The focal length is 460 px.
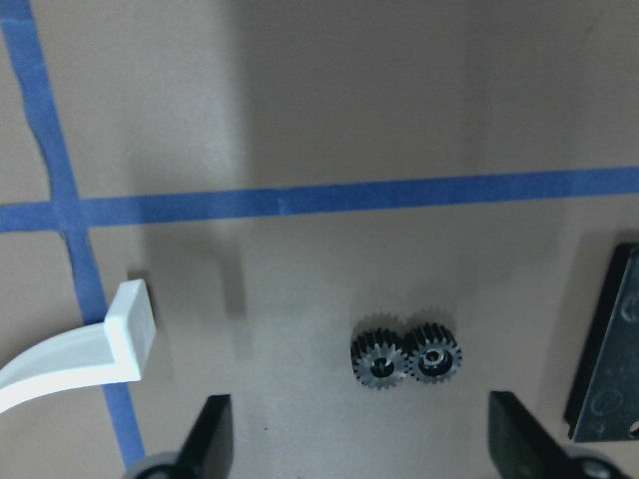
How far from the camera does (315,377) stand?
187 mm

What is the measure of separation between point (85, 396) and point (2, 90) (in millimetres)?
116

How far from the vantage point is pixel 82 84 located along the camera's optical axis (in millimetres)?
141

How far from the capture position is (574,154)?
15.9cm

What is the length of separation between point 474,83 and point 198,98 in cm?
8.8

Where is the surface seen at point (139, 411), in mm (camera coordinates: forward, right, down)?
(187, -74, 69)

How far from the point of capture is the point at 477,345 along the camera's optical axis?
18.6cm

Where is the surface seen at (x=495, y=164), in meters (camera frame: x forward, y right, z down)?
(0.158, 0.059, -0.026)

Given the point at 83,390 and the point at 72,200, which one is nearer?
the point at 72,200

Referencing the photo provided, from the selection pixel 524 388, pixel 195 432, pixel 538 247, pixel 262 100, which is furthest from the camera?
pixel 524 388

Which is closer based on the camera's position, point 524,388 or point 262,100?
point 262,100

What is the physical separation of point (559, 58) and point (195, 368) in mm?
169

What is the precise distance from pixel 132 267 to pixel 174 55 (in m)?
0.074

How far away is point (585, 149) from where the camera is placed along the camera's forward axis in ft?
0.520

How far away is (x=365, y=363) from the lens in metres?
0.177

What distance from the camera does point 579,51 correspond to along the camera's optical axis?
0.146m

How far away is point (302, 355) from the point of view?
183 mm

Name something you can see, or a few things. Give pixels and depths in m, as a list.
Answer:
- bearing gear (433,354): 0.179 m
